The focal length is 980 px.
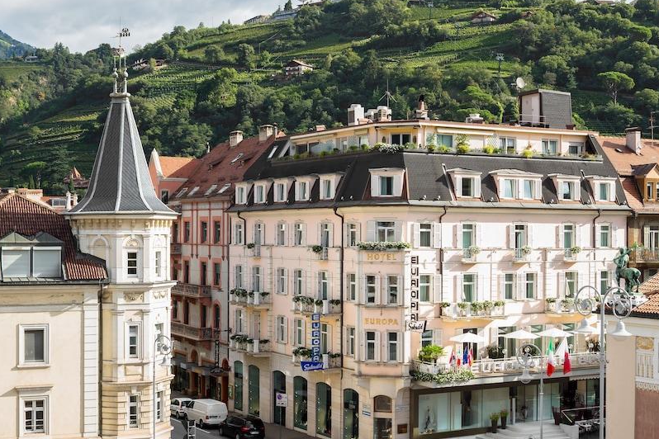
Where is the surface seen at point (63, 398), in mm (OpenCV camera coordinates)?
(-10941, 7345, 40341)

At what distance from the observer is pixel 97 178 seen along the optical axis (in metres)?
43.1

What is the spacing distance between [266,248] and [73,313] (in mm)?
20553

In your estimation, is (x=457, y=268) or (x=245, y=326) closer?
(x=457, y=268)

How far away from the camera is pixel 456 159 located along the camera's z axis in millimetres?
52573

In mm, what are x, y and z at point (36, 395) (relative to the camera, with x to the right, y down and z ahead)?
(-11924, 7182, 40010)

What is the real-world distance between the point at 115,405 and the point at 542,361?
23.5 metres

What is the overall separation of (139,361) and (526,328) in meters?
22.5

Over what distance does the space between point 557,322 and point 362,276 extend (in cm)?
1213

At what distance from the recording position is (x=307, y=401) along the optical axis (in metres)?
55.4

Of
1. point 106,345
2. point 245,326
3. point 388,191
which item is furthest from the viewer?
point 245,326

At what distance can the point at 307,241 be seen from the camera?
2206 inches

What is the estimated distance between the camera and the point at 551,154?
184 feet

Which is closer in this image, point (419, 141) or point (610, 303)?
point (610, 303)

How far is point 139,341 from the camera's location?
136ft

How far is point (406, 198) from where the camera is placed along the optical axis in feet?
164

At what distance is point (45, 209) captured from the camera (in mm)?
43026

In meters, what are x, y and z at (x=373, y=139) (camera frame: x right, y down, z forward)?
(2.48, -4.48, 54.78)

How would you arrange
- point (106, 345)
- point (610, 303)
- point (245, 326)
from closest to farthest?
point (610, 303), point (106, 345), point (245, 326)

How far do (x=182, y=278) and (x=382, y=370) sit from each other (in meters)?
25.7

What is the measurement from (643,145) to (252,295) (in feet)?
88.9

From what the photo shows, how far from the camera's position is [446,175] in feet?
170
